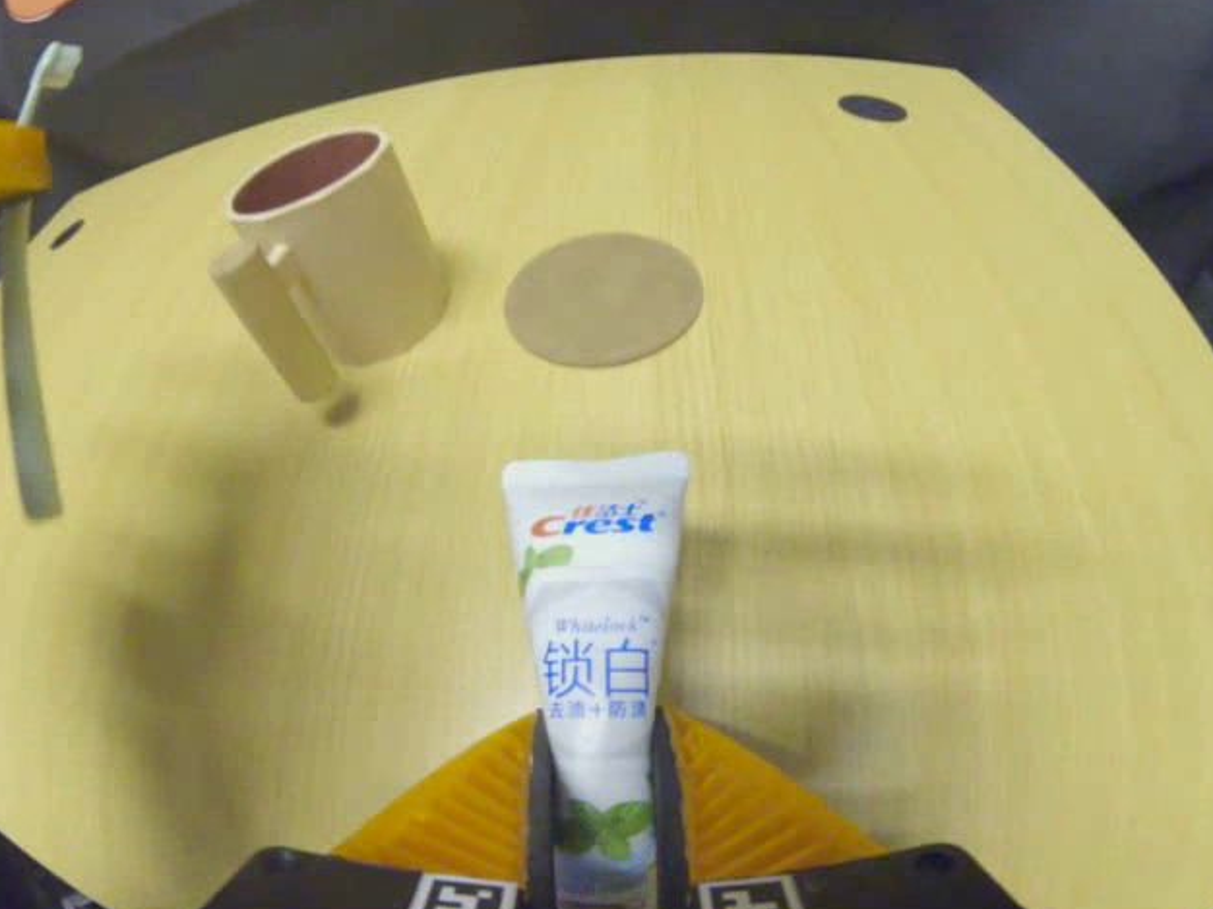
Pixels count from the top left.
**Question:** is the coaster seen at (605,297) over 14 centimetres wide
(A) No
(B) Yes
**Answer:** A

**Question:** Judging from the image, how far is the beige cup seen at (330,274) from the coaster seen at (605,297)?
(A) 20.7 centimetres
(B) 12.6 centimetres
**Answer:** B

